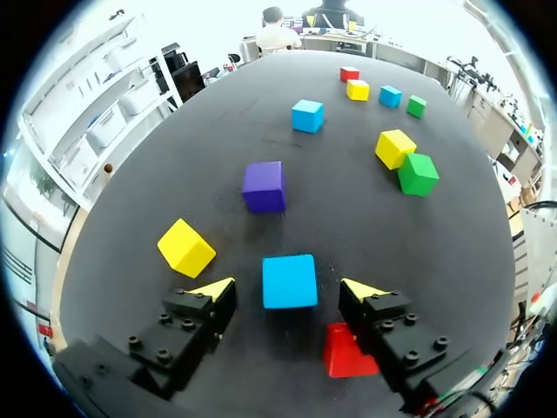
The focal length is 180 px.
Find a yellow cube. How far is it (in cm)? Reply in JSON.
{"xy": [187, 248], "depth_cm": 11.3}
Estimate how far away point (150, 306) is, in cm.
11.6
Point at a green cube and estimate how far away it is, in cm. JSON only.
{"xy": [418, 172], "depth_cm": 13.0}
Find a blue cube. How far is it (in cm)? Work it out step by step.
Location: (289, 280)
Edges: (262, 284), (316, 280)
Span in pixels = sqrt((316 - 262)^2 + (284 - 280)^2) = 54 px
Physical span ≈ 3.2 cm
Depth = focal length * physical span / span in pixels = 180 * 3.2 / 54 = 10.7 cm
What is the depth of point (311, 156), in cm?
18.7
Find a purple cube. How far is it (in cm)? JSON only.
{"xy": [263, 186], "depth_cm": 13.4}
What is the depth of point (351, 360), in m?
0.07
